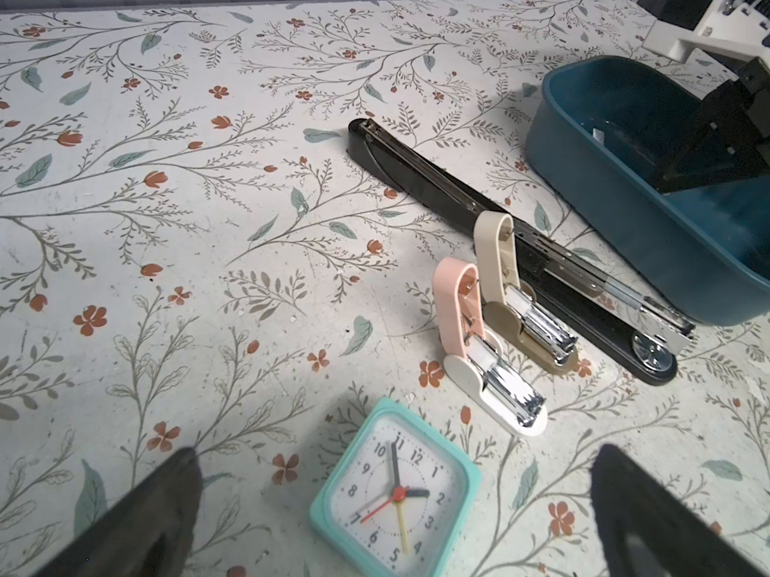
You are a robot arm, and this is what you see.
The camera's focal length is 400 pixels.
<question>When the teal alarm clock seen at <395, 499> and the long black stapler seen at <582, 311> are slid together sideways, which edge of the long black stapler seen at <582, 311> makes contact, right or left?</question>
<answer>left</answer>
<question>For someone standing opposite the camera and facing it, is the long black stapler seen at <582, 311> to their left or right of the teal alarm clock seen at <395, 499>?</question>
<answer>left</answer>
